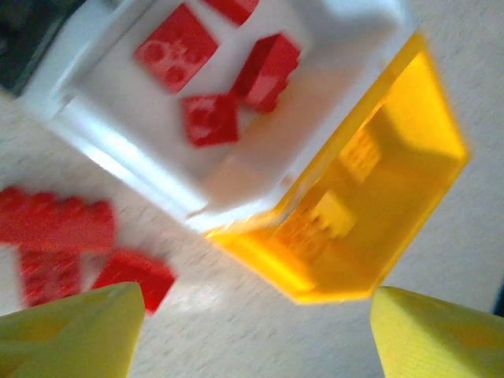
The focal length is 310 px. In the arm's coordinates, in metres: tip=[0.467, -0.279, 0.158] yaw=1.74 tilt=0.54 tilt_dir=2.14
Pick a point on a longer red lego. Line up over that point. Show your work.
Longer red lego: at (37, 222)
Going straight down, the gripper lands at: (171, 205)
Error right in the image ~ -0.069 m
Error up in the image ~ -0.001 m
Image right, in the arm's axes = (cos(yaw), sin(yaw)) = (cos(1.74), sin(1.74)) = (-0.168, 0.986)
Image up, in the arm's axes = (-sin(yaw), cos(yaw)) = (-0.986, -0.168)
Move = error right * image right + error up * image up = -0.069 * (-0.168, 0.986) + (-0.001) * (-0.986, -0.168) = (0.013, -0.068) m
Goal = tip + move = (0.467, -0.279) + (0.013, -0.068) = (0.480, -0.347) m
Distance to move = sqrt(0.013**2 + (-0.068)**2) = 0.069 m
Lined up before moving (within 0.02 m)? 0.069 >= 0.02, so no
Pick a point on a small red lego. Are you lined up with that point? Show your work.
Small red lego: at (210, 116)
Going straight down, the gripper lands at: (171, 205)
Error right in the image ~ 0.032 m
Error up in the image ~ 0.051 m
Image right, in the arm's axes = (cos(yaw), sin(yaw)) = (cos(1.74), sin(1.74)) = (-0.168, 0.986)
Image up, in the arm's axes = (-sin(yaw), cos(yaw)) = (-0.986, -0.168)
Move = error right * image right + error up * image up = 0.032 * (-0.168, 0.986) + 0.051 * (-0.986, -0.168) = (-0.056, 0.023) m
Goal = tip + move = (0.467, -0.279) + (-0.056, 0.023) = (0.411, -0.256) m
Distance to move = sqrt((-0.056)**2 + 0.023**2) = 0.061 m
Lined up (within 0.02 m)? 0.061 >= 0.02, so no
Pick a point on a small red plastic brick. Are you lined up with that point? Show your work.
Small red plastic brick: at (181, 45)
Going straight down, the gripper lands at: (171, 205)
Error right in the image ~ 0.015 m
Error up in the image ~ 0.092 m
Image right, in the arm's axes = (cos(yaw), sin(yaw)) = (cos(1.74), sin(1.74)) = (-0.168, 0.986)
Image up, in the arm's axes = (-sin(yaw), cos(yaw)) = (-0.986, -0.168)
Move = error right * image right + error up * image up = 0.015 * (-0.168, 0.986) + 0.092 * (-0.986, -0.168) = (-0.093, -0.001) m
Goal = tip + move = (0.467, -0.279) + (-0.093, -0.001) = (0.374, -0.280) m
Distance to move = sqrt((-0.093)**2 + (-0.001)**2) = 0.093 m
Lined up (within 0.02 m)? 0.093 >= 0.02, so no
